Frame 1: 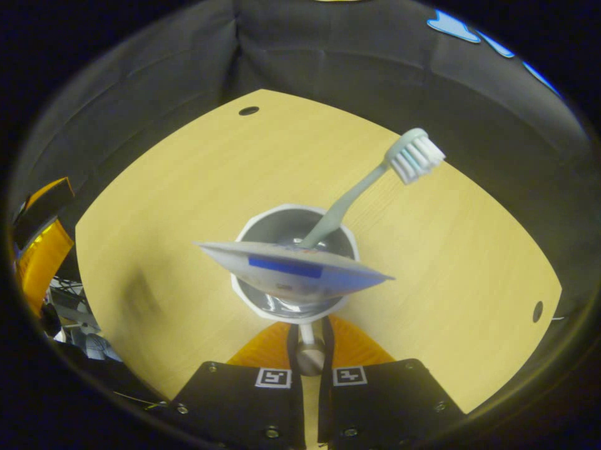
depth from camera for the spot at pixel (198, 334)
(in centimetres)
21.7
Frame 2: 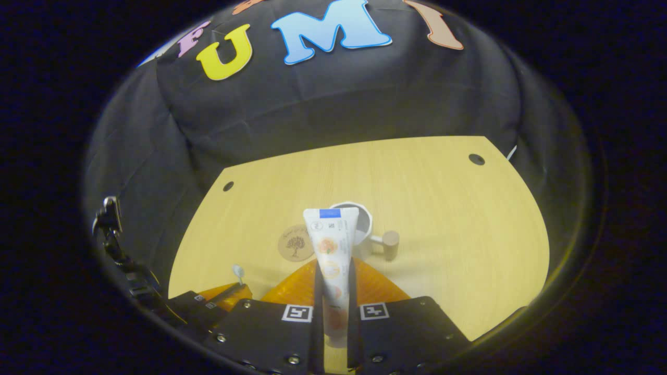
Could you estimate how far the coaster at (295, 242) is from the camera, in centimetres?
35.0
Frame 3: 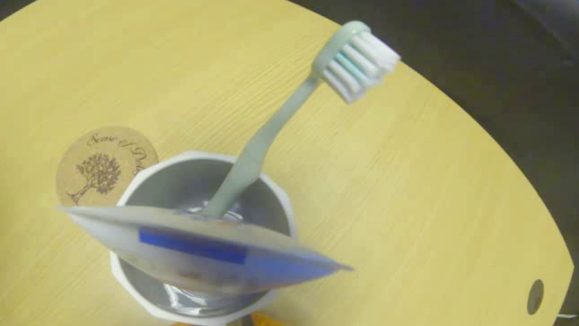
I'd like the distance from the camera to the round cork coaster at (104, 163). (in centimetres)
22.1
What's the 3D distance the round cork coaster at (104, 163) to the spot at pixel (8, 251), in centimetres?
14.0
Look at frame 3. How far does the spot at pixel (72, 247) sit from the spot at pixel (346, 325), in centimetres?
24.3
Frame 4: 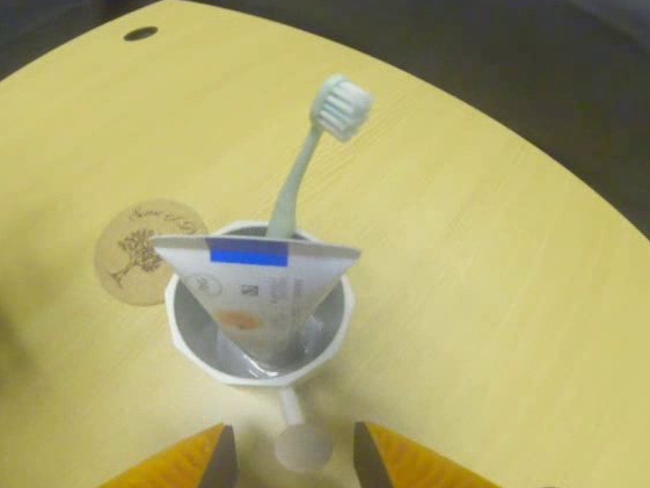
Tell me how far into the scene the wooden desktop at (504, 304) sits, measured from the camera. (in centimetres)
28.0
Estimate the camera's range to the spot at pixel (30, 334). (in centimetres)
23.0
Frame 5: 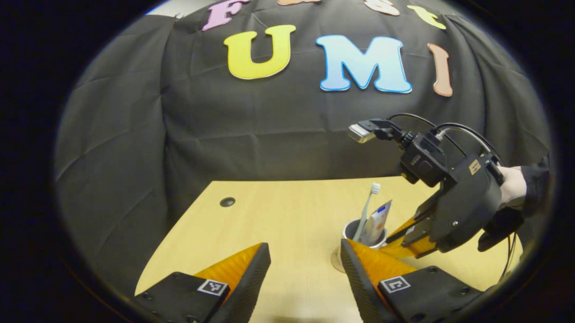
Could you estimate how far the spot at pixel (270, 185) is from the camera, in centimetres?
72.1
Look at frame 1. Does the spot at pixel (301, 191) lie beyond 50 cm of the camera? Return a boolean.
False
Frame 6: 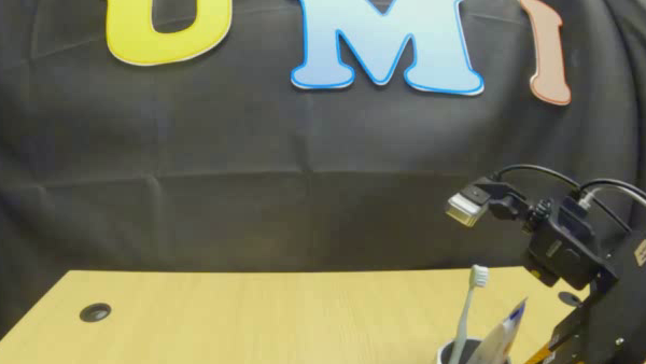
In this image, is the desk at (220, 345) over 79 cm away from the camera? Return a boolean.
False
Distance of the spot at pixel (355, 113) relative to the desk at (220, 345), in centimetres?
57.6
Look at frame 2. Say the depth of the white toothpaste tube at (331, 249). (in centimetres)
12.3
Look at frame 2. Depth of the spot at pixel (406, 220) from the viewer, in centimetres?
32.7
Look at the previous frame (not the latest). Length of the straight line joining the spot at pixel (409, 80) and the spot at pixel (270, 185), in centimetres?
88.3
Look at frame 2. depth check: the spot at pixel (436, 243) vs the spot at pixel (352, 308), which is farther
spot at pixel (436, 243)
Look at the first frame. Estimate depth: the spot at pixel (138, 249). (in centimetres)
28.5
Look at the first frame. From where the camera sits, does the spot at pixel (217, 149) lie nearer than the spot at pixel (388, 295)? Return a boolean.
False
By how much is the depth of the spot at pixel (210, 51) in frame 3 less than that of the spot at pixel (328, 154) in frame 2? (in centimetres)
24.8
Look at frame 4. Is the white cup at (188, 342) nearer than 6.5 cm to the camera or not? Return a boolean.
False
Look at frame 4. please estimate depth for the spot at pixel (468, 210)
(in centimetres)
32.7
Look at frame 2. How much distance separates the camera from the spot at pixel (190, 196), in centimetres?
78.1
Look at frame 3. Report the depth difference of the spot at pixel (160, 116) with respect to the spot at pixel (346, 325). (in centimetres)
5.6
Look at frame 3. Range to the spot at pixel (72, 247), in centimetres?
18.0
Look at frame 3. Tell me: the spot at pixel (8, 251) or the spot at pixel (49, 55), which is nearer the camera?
spot at pixel (8, 251)
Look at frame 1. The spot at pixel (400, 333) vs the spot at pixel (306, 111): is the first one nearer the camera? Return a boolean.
True
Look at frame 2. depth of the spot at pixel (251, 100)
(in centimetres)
51.5
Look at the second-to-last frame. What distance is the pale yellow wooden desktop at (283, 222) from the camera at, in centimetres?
49.1
